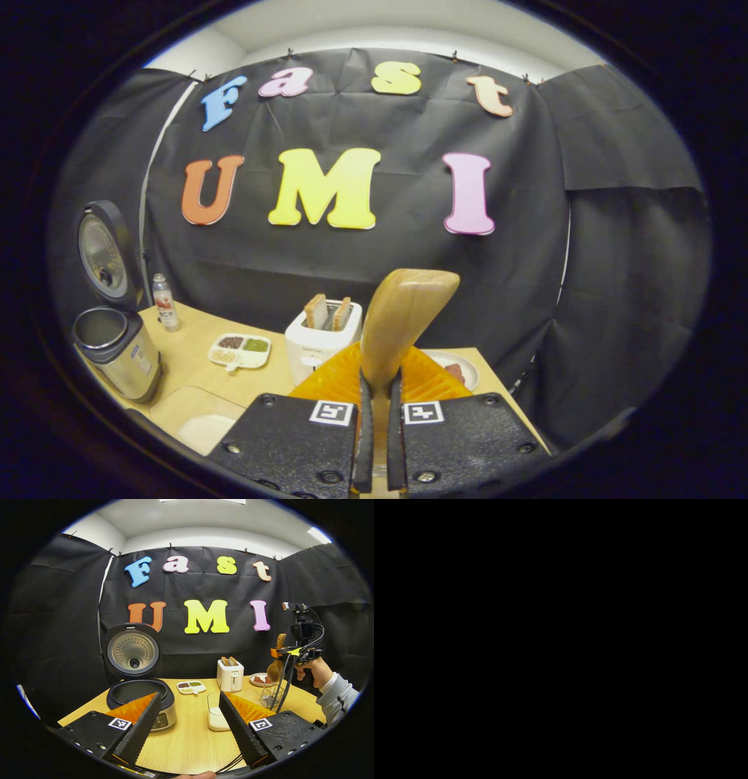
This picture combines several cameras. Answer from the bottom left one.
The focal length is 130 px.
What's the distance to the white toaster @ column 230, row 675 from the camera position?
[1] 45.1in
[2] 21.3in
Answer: 2
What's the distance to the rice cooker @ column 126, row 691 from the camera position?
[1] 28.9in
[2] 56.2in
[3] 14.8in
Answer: 3
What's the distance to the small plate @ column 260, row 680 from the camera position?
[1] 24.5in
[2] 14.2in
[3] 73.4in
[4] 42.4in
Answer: 1
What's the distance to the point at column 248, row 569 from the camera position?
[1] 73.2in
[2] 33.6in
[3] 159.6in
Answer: 2
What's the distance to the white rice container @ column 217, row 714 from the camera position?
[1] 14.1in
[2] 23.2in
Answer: 1
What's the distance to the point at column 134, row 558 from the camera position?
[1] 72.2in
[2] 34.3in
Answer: 2
